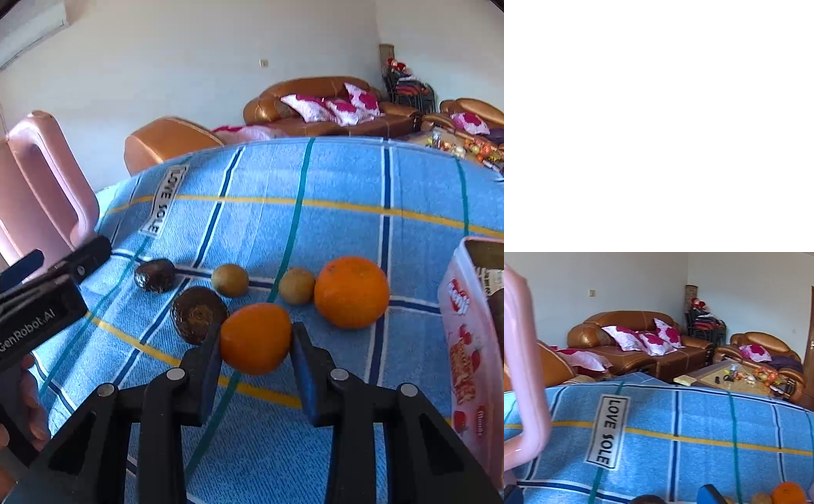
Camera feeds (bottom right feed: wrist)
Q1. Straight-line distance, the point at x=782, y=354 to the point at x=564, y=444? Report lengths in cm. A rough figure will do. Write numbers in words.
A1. three hundred eighty-three centimetres

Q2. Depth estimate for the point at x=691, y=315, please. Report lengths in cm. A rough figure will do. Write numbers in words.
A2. three hundred eighty-eight centimetres

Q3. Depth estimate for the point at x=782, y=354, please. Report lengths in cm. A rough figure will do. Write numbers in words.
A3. three hundred twenty-two centimetres

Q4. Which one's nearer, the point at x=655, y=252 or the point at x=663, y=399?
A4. the point at x=663, y=399

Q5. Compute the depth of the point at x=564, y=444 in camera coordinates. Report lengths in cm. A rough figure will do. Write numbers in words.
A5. twenty-one centimetres

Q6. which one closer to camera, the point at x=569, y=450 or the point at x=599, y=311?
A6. the point at x=569, y=450

